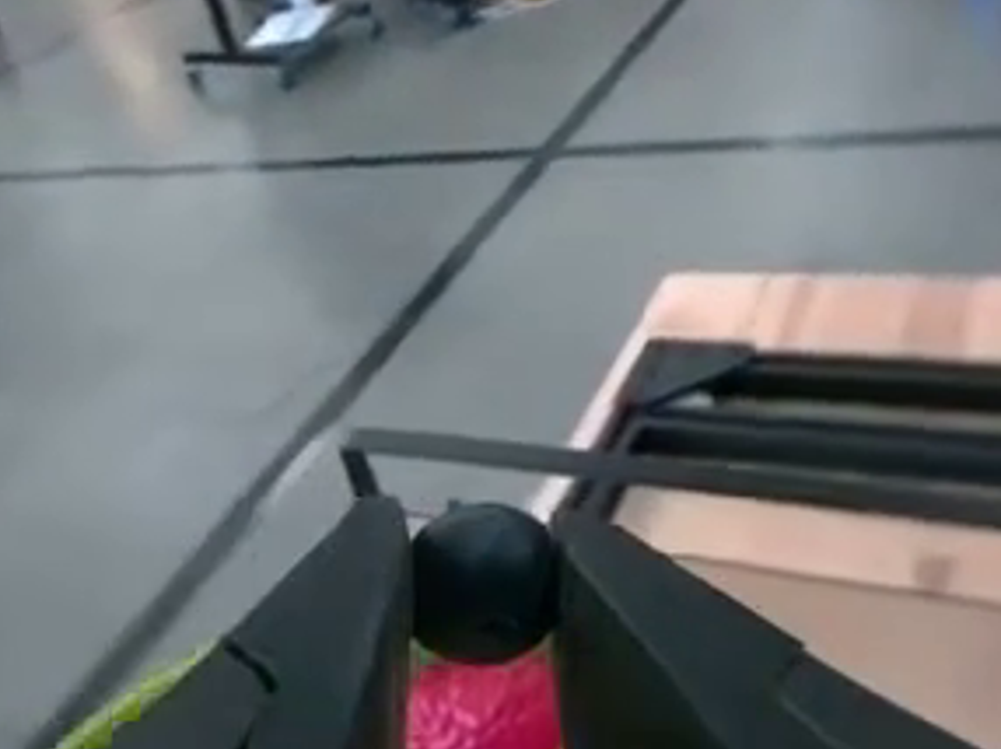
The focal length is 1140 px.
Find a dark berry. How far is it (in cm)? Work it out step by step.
Pixel: (481, 572)
Edge pixels: (486, 502), (486, 663)
Size in pixels = 663 - 502 = 161 px
Real size ~ 1.4 cm
Depth = focal length * real size / size in pixels = 1140 * 1.4 / 161 = 9.9 cm
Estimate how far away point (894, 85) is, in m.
2.924
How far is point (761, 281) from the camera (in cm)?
70.5
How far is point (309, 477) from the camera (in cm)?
219.4
